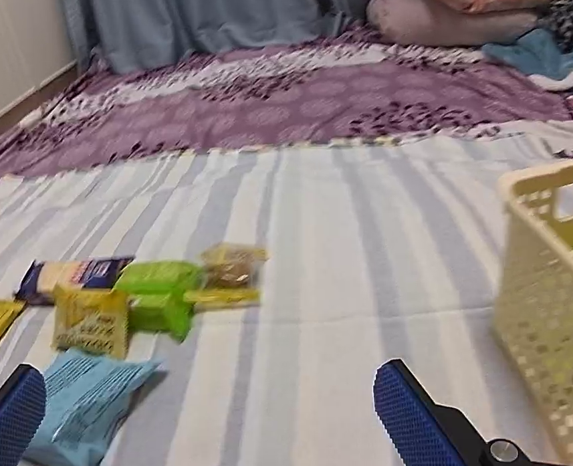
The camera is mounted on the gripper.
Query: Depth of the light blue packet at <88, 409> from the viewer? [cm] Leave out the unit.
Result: 20.4
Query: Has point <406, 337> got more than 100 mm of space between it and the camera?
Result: Yes
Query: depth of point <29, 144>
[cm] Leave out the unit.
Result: 98.7
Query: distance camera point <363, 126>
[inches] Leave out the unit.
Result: 30.6
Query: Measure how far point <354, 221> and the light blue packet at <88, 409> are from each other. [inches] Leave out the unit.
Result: 11.1
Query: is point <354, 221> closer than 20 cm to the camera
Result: No
